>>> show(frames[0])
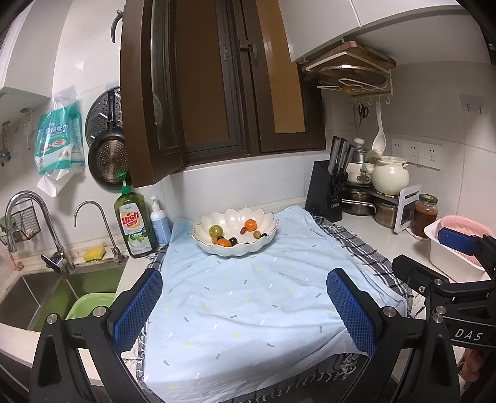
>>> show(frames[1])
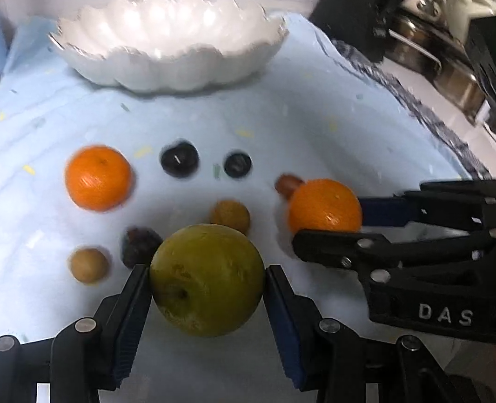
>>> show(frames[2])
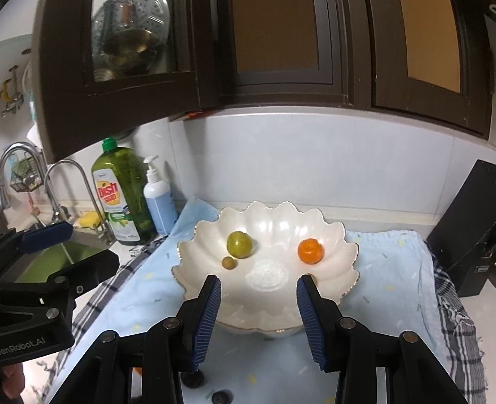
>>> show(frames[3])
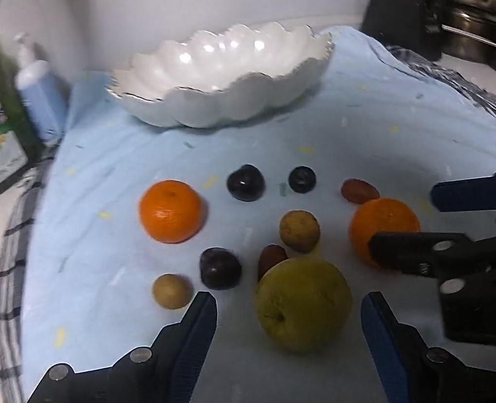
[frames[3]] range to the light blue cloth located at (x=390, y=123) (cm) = 29
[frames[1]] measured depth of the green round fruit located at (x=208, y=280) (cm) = 10
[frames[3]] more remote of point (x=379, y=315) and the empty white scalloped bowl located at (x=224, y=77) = empty white scalloped bowl located at (x=224, y=77)
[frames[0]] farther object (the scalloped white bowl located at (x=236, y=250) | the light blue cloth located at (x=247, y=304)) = scalloped white bowl
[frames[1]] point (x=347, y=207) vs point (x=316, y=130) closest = point (x=347, y=207)
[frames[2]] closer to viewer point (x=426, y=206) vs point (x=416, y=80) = point (x=416, y=80)
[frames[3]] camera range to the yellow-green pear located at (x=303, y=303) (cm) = 12
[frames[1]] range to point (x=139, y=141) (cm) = 23
